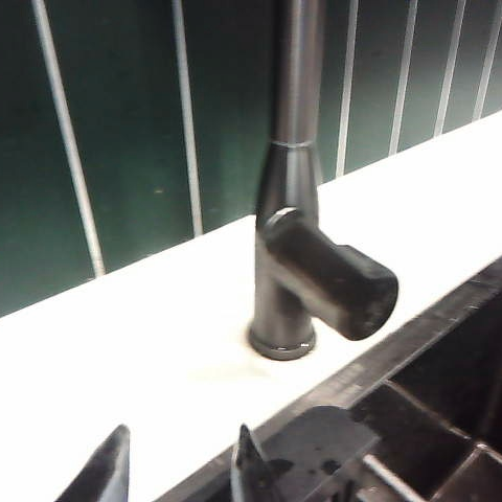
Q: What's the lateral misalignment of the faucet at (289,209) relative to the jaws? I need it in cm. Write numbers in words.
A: right by four centimetres
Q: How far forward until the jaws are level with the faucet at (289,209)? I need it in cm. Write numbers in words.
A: seventeen centimetres
